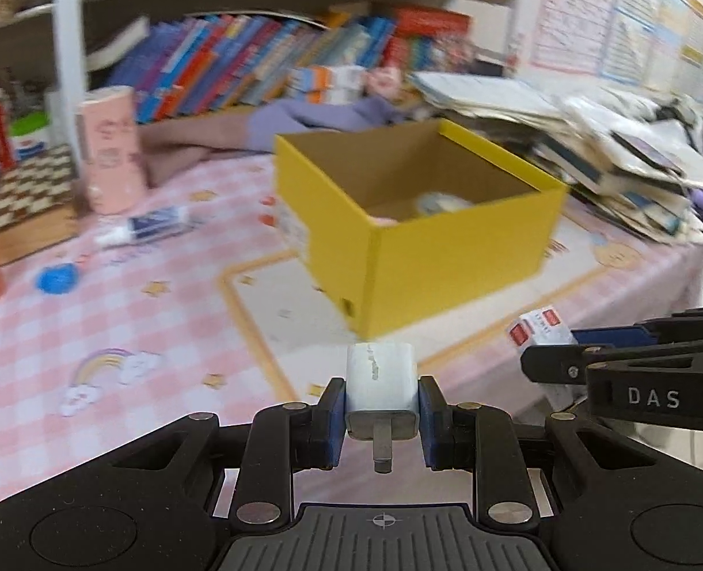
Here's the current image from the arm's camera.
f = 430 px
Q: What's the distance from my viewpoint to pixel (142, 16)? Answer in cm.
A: 56.2
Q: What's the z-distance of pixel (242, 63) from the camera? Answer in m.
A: 0.737
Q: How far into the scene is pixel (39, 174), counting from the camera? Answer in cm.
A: 53.3
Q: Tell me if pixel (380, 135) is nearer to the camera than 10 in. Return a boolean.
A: False
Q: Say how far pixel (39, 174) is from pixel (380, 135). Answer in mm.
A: 532
